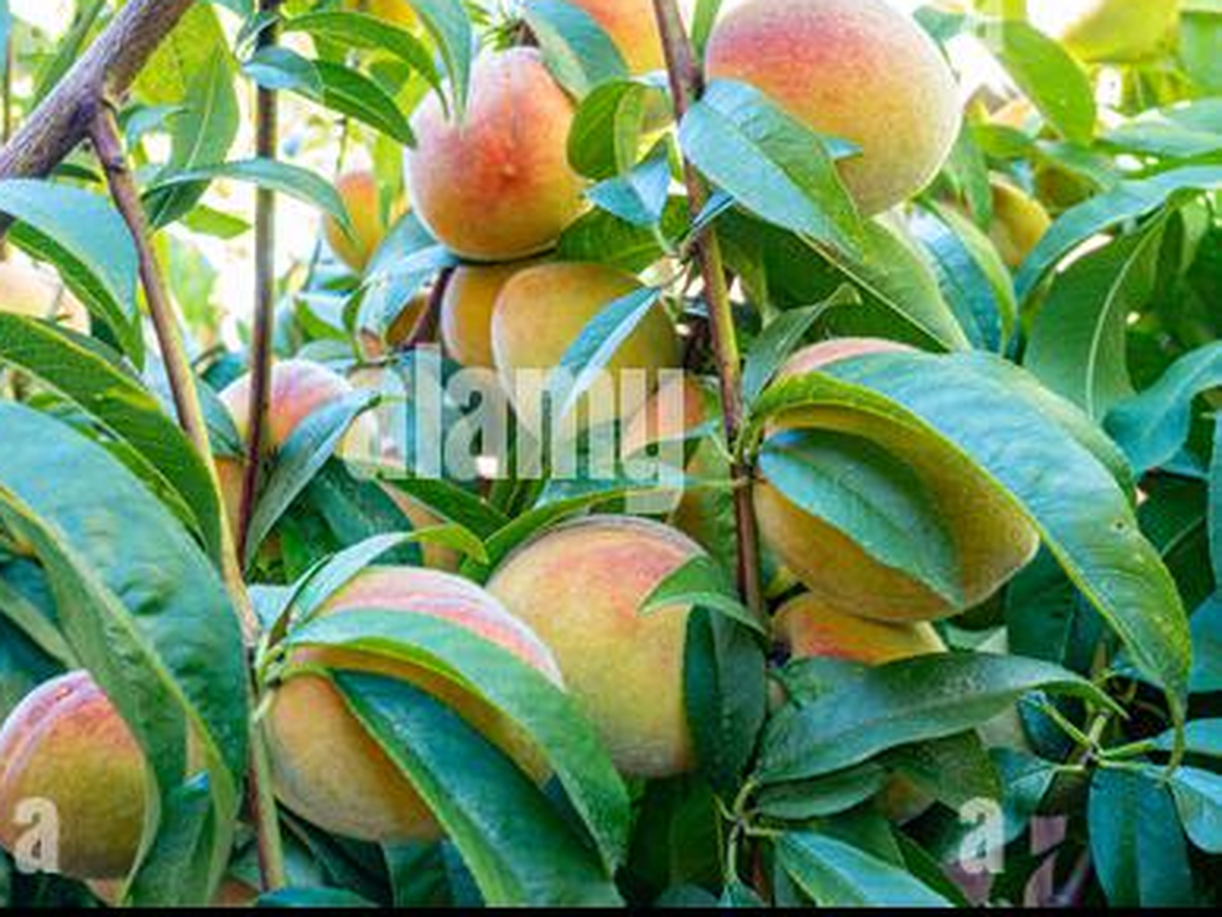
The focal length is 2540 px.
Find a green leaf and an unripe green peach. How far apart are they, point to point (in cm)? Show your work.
Green leaf: pixel (1028, 477), depth ~ 55.8 cm
Unripe green peach: pixel (341, 742), depth ~ 55.1 cm
Difference in the image plane ~ 16.1 cm
Depth difference = 55.8 - 55.1 = 0.7 cm
Straight-line distance = sqrt(difference in the image plane**2 + depth difference**2) = sqrt(16.1**2 + 0.7**2) = 16.1 cm
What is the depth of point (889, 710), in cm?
59.7
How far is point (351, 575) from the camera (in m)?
0.565
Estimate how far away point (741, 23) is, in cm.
67.6
